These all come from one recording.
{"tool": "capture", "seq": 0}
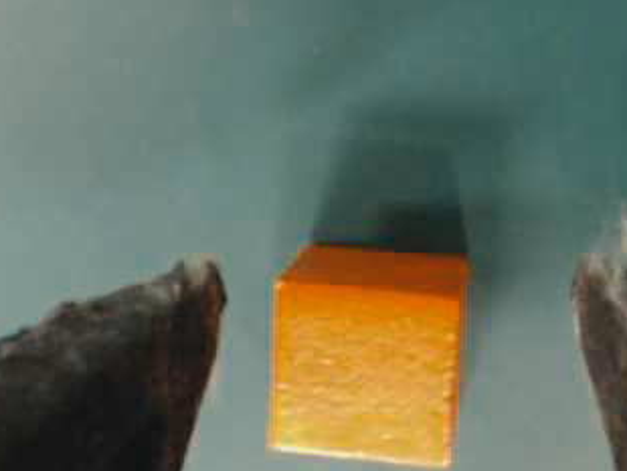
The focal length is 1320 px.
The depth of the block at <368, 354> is 177 mm.
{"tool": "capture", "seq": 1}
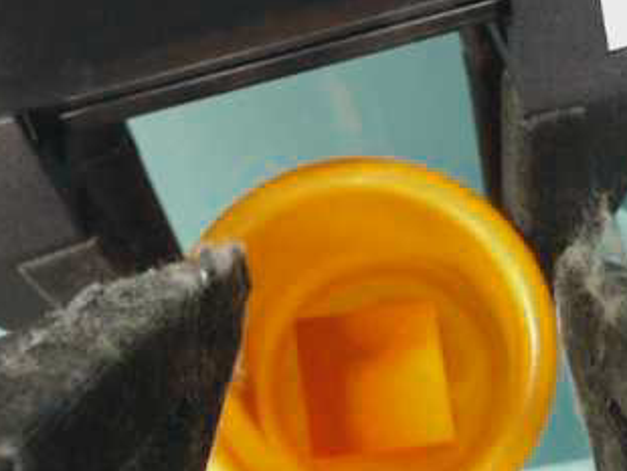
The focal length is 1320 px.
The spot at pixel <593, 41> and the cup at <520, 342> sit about 42 mm from each other.
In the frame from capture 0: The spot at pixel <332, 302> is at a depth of 177 mm.
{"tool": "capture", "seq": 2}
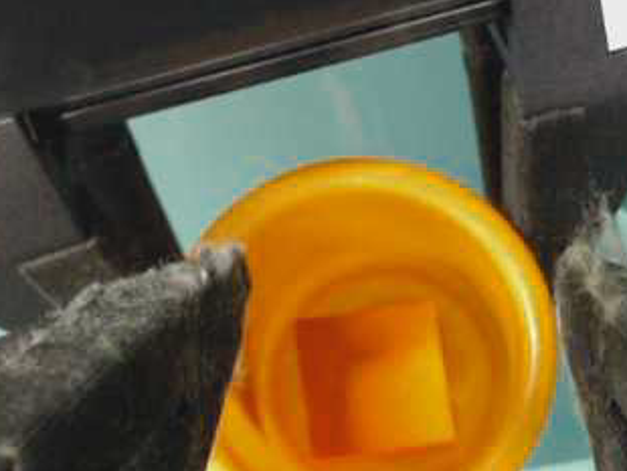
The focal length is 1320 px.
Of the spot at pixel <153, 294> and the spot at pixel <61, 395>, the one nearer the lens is the spot at pixel <61, 395>.
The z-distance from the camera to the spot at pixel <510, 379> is 178 mm.
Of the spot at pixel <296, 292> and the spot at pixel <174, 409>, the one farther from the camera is the spot at pixel <296, 292>.
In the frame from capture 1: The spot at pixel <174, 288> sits 142 mm from the camera.
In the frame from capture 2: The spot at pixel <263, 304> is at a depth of 197 mm.
